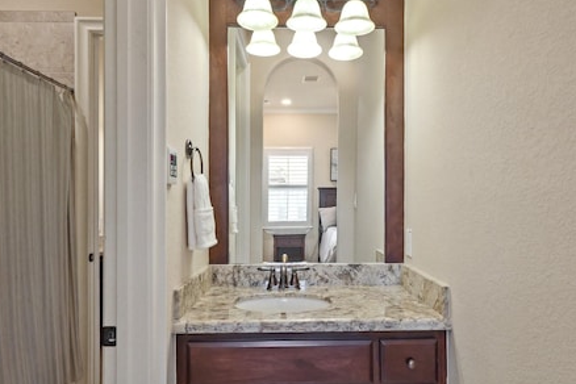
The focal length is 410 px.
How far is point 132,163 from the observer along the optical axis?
1.17 metres

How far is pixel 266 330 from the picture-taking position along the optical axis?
4.50 ft

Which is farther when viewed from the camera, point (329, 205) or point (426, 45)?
point (329, 205)

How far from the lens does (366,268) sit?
1926 mm

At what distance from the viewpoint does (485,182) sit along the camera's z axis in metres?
1.09

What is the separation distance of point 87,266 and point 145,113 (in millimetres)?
1832

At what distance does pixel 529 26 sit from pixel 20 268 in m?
2.35

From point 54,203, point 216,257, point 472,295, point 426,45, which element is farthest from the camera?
point 54,203

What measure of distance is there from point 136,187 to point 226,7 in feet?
3.91

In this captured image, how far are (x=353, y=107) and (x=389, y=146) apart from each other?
0.30m

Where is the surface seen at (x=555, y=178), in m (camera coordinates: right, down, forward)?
(0.53, -0.03, 0.78)

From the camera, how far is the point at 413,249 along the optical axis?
178 centimetres

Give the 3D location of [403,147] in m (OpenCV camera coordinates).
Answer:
(0.56, -0.21, 1.95)

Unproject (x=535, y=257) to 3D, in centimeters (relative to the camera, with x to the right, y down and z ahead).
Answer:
(53, 14, 84)

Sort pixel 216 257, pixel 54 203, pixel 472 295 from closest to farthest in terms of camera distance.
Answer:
pixel 472 295
pixel 216 257
pixel 54 203

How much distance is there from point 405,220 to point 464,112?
78 centimetres

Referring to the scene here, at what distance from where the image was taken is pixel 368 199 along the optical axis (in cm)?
203

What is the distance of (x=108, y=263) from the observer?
116 cm

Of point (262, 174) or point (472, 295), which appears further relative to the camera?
point (262, 174)

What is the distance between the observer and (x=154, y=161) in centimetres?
119

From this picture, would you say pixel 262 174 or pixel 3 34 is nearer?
pixel 262 174

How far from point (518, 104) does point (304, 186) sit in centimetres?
126

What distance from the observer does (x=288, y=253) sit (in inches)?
79.1
